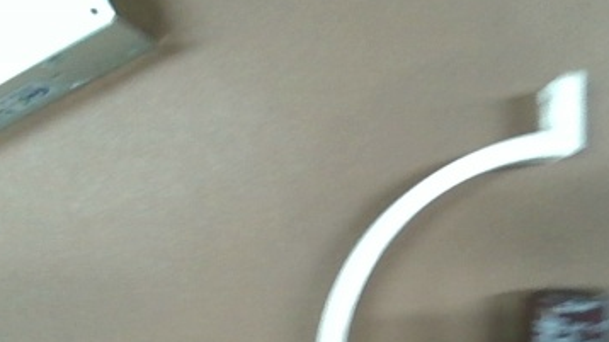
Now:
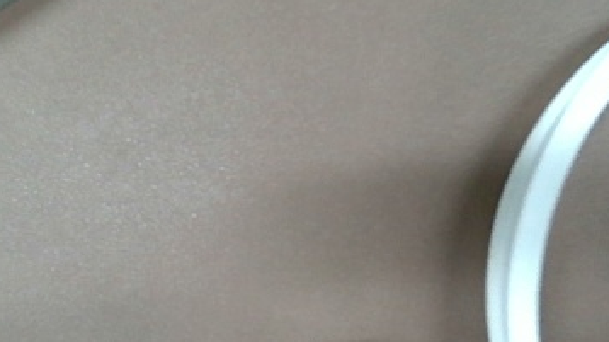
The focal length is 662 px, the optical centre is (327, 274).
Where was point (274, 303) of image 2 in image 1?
[180, 341]
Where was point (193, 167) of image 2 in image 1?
[130, 243]
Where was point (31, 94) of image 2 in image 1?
[24, 184]
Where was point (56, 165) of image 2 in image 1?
[38, 234]
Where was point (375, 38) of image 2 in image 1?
[258, 167]
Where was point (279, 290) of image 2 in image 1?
[184, 332]
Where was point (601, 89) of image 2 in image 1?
[386, 227]
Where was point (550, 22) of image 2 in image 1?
[378, 167]
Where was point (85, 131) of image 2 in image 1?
[59, 213]
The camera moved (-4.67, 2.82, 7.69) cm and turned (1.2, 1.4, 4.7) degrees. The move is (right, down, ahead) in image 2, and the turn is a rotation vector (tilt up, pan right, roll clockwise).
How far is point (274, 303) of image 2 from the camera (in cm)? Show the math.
Match in image 1: (180, 341)
Lens distortion: small
With the camera's turn undone = (180, 341) rotated by (-1.2, -1.4, -4.7) degrees = (169, 368)
Disparity in x = 169 − 274 = -105 px
Pixels from centre = 169 − 327 = -158 px
Depth = (focal length × move right − pixels from centre × move ahead) ÷ disparity = (662 × (-4.67) − (-158) × 7.69) ÷ (-105) = (-3091.54 − (-1215.02)) ÷ (-105) = -1876.52 ÷ (-105) = 17.9 cm
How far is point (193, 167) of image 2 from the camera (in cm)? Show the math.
Match in image 1: (130, 243)
Lens distortion: small
With the camera's turn undone = (130, 243) rotated by (-1.2, -1.4, -4.7) degrees = (111, 274)
Disparity in y = 274 − 167 = 107 px
Pixels from centre = 274 − 274 = 0 px
Depth = (focal length × move down − pixels from centre × move ahead) ÷ disparity = (662 × 2.82 − 0 × 7.69) ÷ 107 = (1866.84 − 0) ÷ 107 = 1866.84 ÷ 107 = 17.4 cm
